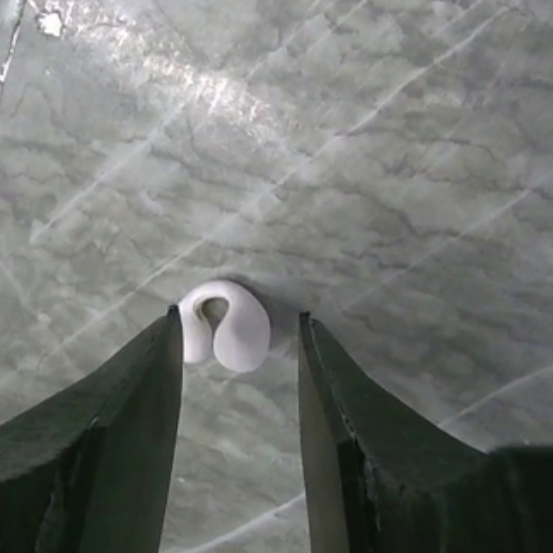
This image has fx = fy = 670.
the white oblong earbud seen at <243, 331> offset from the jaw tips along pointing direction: 1.0 centimeters.
